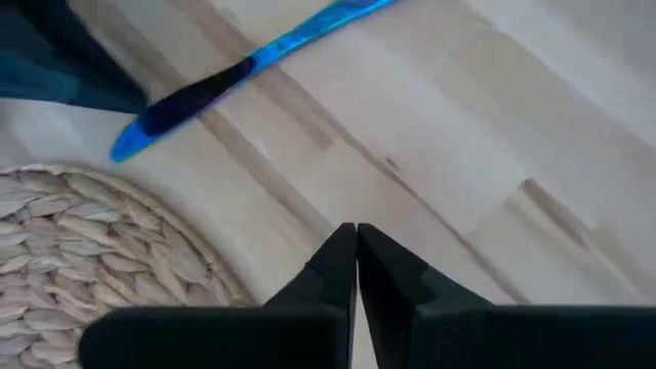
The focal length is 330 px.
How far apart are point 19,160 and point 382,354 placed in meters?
0.28

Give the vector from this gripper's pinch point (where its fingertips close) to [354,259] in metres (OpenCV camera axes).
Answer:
(-0.004, -0.001, -0.030)

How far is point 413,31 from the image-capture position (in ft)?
0.57

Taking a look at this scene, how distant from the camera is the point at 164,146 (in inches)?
8.16

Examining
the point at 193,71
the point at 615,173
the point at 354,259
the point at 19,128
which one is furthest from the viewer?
the point at 19,128

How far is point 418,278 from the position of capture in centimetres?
6.9

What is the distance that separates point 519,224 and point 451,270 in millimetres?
40

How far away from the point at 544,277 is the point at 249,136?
171 mm

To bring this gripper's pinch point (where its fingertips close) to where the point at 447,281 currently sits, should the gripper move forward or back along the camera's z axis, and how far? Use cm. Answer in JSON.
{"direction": "back", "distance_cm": 4.1}

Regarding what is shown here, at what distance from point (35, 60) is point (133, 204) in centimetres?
8.5

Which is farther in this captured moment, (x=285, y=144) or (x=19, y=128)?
(x=19, y=128)

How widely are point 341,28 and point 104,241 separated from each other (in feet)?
0.62

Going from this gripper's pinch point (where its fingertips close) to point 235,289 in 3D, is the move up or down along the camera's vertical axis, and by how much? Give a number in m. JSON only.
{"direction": "down", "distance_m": 0.042}

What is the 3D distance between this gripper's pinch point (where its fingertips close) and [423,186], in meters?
0.08

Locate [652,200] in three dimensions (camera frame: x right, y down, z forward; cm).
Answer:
(14.8, 0.7, 15.0)

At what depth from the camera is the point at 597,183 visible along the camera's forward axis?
0.509 feet

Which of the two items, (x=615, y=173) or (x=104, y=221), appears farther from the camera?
(x=104, y=221)

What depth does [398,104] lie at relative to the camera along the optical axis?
6.92 inches

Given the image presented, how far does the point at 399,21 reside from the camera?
0.17 meters

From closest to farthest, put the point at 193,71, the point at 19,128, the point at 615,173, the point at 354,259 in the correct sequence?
the point at 354,259 < the point at 615,173 < the point at 193,71 < the point at 19,128

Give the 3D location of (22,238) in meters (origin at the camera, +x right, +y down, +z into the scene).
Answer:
(-0.204, 0.036, 0.222)

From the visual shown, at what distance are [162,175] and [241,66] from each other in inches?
3.29

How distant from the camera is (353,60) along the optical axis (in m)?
0.18

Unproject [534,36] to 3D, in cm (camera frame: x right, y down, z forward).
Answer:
(10.2, -7.2, 16.1)

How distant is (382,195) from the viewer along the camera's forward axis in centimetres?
17.8

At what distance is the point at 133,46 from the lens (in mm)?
210

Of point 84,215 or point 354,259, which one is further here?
point 84,215
